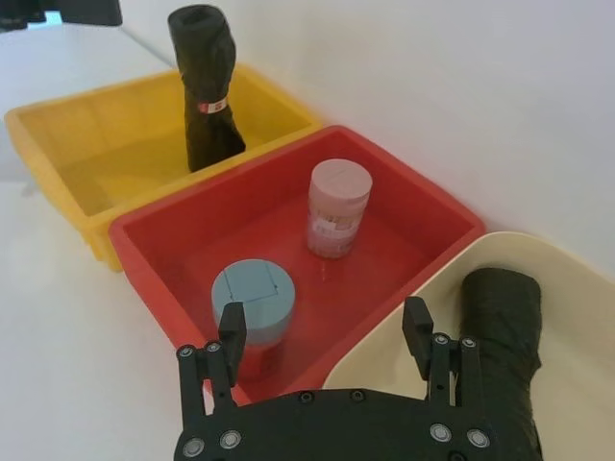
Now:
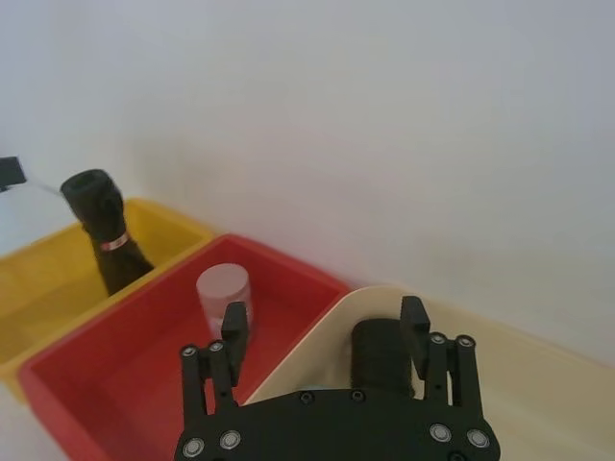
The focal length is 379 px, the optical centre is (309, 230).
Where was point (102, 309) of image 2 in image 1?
[197, 180]
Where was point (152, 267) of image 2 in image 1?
[243, 146]
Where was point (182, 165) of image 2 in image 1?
[302, 27]
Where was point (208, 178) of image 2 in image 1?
[332, 50]
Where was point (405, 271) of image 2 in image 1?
[564, 222]
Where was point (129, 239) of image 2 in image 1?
[227, 106]
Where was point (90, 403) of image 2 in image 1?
[170, 278]
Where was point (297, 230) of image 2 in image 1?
[432, 140]
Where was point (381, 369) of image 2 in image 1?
[509, 327]
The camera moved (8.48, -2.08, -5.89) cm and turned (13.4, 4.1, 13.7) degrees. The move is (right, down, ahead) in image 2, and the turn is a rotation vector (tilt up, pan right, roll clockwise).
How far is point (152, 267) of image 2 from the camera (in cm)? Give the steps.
In image 1: (243, 146)
Lens distortion: small
Without the rotation = (243, 146) rotated by (-13.4, -4.1, -13.7) degrees = (209, 256)
Parallax in x = 209 − 152 = 57 px
Pixels from centre = 209 − 309 = -100 px
Depth = (focal length × move right − pixels from centre × move ahead) ÷ parallax = (379 × 8.48 − (-100) × (-5.89)) ÷ 57 = (3213.92 − 589) ÷ 57 = 2624.92 ÷ 57 = 46.1 cm
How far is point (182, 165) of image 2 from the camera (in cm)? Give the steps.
In image 1: (302, 27)
Lens distortion: small
Without the rotation = (302, 27) rotated by (-13.4, -4.1, -13.7) degrees = (243, 138)
Parallax in x = 243 − 182 = 61 px
Pixels from centre = 243 − 309 = -66 px
Depth = (focal length × move right − pixels from centre × move ahead) ÷ parallax = (379 × 8.48 − (-66) × (-5.89)) ÷ 61 = (3213.92 − 388.74) ÷ 61 = 2825.18 ÷ 61 = 46.3 cm
